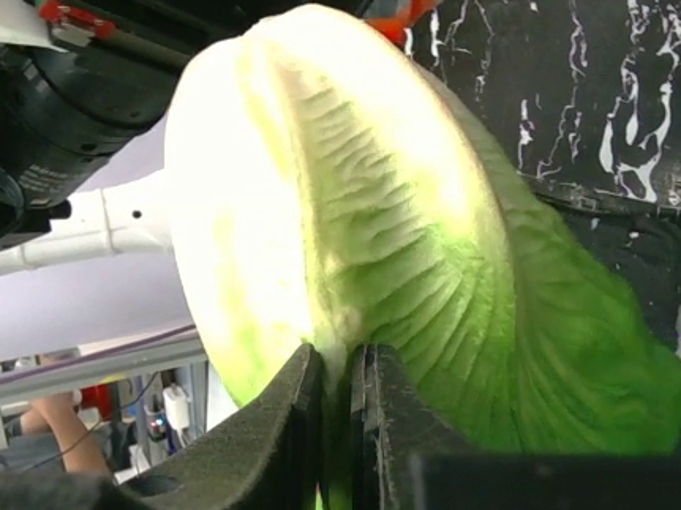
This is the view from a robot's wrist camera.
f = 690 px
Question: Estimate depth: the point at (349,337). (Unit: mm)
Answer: Estimated at 136 millimeters.

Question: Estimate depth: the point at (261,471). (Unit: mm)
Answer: Estimated at 76 millimeters.

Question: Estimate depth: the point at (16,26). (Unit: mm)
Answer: Estimated at 191 millimeters.

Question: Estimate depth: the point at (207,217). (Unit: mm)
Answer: Estimated at 162 millimeters.

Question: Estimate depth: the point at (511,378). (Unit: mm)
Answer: Estimated at 143 millimeters.

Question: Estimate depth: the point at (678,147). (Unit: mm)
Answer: Estimated at 321 millimeters.

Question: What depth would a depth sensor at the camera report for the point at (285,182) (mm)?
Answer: The depth is 147 millimeters.

